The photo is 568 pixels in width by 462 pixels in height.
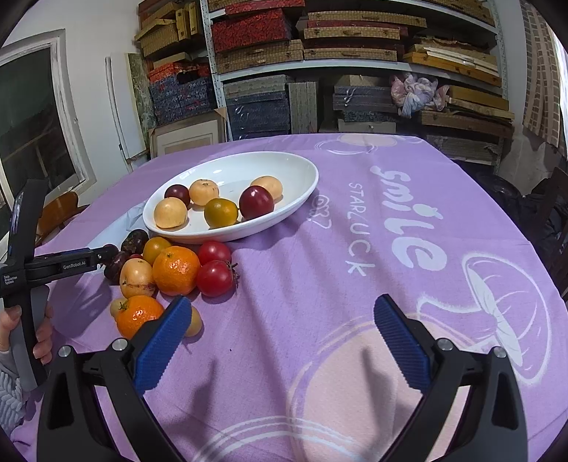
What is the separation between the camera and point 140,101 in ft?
4.068

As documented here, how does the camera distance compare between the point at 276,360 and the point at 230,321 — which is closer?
the point at 276,360

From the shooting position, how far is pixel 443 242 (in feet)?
0.695

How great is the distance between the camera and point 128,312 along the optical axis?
0.137 m

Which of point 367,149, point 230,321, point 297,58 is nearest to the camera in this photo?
point 230,321

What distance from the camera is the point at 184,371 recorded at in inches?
5.33

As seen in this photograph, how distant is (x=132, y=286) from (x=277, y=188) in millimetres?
207

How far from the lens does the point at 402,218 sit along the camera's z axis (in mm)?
254

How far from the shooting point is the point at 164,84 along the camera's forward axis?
4.102 ft

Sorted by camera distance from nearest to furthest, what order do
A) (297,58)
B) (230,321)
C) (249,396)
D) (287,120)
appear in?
1. (249,396)
2. (230,321)
3. (297,58)
4. (287,120)

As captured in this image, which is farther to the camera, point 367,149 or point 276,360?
point 367,149

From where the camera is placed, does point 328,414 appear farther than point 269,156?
No

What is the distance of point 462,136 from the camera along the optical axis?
3.154 feet

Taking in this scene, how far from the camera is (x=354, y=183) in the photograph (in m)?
0.340

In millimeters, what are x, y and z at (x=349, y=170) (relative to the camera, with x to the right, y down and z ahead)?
(116, -107, 380)

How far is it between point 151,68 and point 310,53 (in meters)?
1.240

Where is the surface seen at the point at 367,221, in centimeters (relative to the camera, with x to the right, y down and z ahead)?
(9.8, -1.1, 25.4)

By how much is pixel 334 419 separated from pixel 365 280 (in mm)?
121

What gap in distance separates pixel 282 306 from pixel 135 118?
1.766 m

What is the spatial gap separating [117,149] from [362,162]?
1569 millimetres

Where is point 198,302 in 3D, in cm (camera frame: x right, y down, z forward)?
(-7.8, 6.6, 19.0)

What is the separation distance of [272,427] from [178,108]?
1797 mm

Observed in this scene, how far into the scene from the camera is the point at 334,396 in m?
0.114
